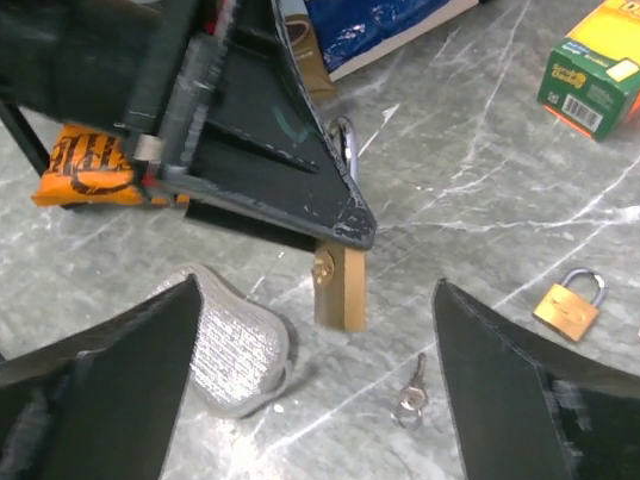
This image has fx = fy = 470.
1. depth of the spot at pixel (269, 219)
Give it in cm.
17.9 cm from the camera.
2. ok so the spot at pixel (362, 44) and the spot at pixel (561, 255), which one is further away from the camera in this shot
The spot at pixel (362, 44) is more distant.
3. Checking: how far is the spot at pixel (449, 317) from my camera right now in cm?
It's roughly 12.9 cm from the lens.
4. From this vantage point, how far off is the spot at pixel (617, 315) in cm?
Somewhere near 35.0 cm.
